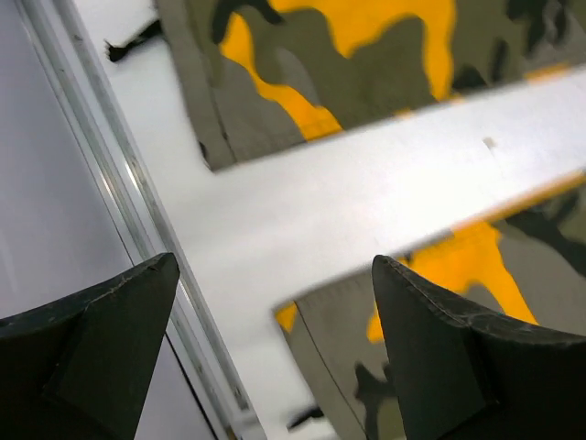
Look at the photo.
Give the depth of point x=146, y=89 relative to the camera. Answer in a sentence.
It's 25.9cm away.
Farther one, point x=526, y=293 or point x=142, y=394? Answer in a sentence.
My answer is point x=526, y=293.
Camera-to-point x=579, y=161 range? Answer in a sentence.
It's 26.7cm away.
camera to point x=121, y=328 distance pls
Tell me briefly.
Depth: 10.2cm.
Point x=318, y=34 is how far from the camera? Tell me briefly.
Roughly 24.7cm from the viewpoint.
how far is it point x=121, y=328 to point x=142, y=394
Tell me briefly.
Close to 3.0cm.
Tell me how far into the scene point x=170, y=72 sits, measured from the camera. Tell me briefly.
Maybe 25.7cm.
